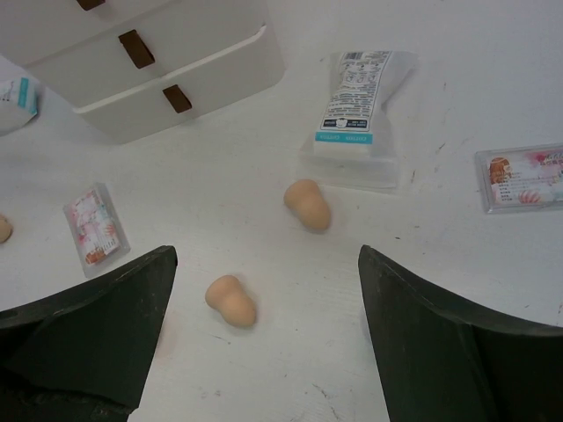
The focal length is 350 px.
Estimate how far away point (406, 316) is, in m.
0.095
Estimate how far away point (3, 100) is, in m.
0.547
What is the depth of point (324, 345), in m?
0.327
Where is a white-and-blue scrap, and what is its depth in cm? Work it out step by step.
Position in the image: (13, 97)
Endpoints: (20, 76), (20, 127)
Apparent size = 127 - 76 = 51 px
Actual size ≈ 8.4 cm
Depth = focal length · actual size / apparent size = 350 · 8.4 / 51 = 57.6 cm
